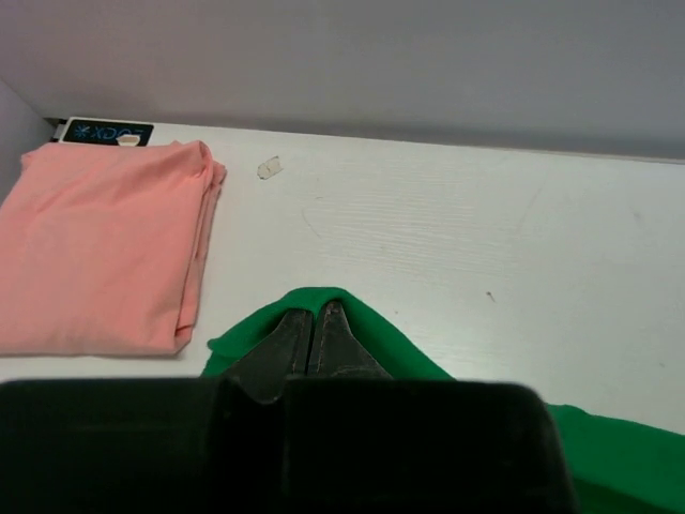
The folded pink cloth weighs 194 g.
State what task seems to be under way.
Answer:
The gripper seems to be handling a piece of green fabric, possibly to fold it.
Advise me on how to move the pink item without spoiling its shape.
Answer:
Support it from underneath with a flat surface or both hands so that its folds stay together.
What distance is there between the small black label seen at (105,132) and the surface at (120,210) (millimeters)? A rough figure will do.
Answer:
149 mm
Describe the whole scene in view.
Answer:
A dark gripper reaches in from the bottom of the view and holds a piece of green fabric over a white, slightly marked table. A neatly folded pink cloth lies on the left, with a black label bearing blue lettering just behind it. A plain greyish wall or panel runs along the back.
please estimate depth for the small black label seen at (105,132)
Measure in millimeters. A rough figure will do.
Answer:
501 mm
Tell me the distance between the camera and the surface at (153,171). Measure in millimeters. A rough figure will do.
Answer:
424 mm
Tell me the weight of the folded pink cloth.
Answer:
The folded pink cloth weighs 194 g.
What is the Euclidean distance between the surface at (482,256) and the surface at (40,275) (millimeters)? A rough figure will do.
Answer:
423 mm
